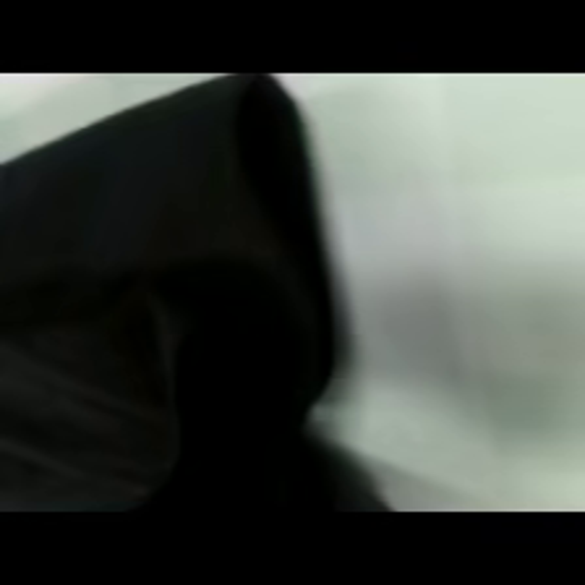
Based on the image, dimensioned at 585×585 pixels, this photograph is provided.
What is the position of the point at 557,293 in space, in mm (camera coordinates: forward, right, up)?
(119, 60, 6)

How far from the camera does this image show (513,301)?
12.6 centimetres

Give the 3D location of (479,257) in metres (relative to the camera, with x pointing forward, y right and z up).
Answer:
(0.124, 0.047, 0.014)

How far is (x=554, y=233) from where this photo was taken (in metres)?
0.113

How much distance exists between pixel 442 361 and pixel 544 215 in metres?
0.047

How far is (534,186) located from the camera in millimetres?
111

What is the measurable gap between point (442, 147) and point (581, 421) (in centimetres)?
6.9

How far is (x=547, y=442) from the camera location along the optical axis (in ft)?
0.465

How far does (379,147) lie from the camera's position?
0.123m

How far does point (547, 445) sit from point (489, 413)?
0.56 inches

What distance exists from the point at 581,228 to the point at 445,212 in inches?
0.97

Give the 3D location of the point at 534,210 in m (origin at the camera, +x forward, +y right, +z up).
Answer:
(0.113, 0.053, 0.022)

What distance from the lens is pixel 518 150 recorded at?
0.109 m

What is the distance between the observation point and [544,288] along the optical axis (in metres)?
0.120

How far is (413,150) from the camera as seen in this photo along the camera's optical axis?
0.391 feet

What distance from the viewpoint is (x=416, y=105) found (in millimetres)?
115

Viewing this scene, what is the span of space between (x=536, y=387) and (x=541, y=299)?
0.026m

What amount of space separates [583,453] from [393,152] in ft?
0.267
